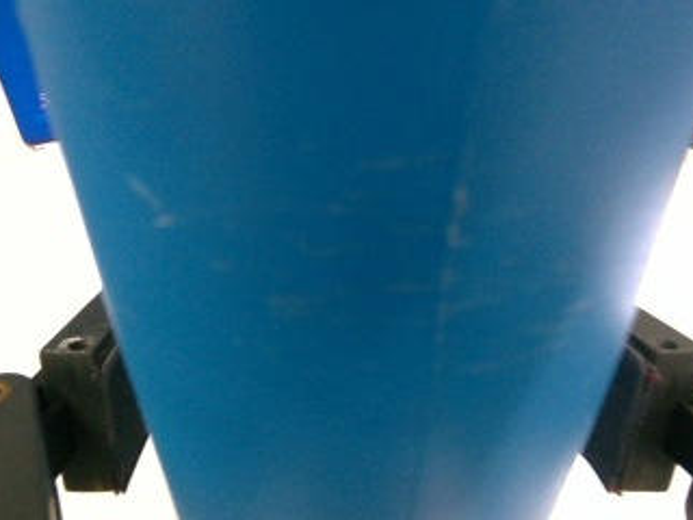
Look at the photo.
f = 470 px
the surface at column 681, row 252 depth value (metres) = 0.244
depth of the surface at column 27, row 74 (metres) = 0.302
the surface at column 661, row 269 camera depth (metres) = 0.231
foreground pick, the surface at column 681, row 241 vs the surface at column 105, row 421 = surface at column 105, row 421
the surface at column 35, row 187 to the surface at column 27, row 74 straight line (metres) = 0.090
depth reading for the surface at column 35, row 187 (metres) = 0.277
